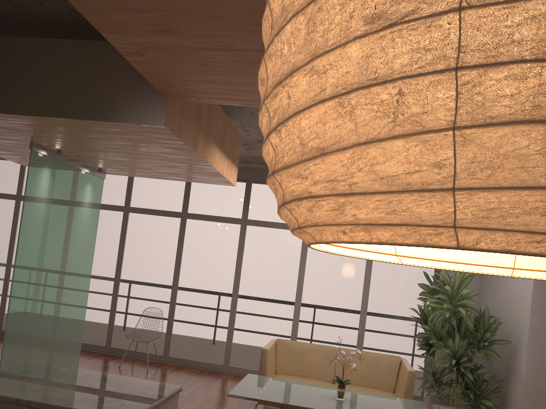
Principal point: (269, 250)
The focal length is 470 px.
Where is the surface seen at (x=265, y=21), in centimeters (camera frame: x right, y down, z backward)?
(0, -17, -36)

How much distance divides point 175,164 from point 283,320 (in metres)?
3.67

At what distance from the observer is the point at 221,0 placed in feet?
6.24

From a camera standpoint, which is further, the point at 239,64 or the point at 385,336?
the point at 385,336

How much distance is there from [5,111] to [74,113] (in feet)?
1.79

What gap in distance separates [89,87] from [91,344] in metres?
5.60

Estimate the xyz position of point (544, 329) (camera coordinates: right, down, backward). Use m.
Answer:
(1.72, 0.50, -2.95)

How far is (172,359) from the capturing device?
25.1 ft

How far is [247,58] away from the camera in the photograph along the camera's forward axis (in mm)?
2410

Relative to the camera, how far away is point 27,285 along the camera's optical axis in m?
4.44

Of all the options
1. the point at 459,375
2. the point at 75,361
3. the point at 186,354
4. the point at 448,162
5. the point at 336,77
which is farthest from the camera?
the point at 186,354

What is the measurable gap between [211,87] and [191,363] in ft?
18.3

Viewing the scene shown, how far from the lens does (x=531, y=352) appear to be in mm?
3103

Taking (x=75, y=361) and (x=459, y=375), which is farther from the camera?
(x=459, y=375)

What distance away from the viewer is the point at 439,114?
223 mm

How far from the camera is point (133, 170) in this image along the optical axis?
5085mm

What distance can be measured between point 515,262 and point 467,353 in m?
5.48

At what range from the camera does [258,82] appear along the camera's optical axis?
14.7 inches

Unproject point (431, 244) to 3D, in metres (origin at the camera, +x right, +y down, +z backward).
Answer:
(0.09, 0.00, -0.26)

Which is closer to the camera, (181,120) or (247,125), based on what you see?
(181,120)

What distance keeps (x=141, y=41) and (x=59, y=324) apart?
11.8 feet

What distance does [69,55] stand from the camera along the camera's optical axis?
335 cm

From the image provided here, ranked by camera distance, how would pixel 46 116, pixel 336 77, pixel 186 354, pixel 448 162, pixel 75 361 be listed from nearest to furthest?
pixel 448 162 < pixel 336 77 < pixel 46 116 < pixel 75 361 < pixel 186 354
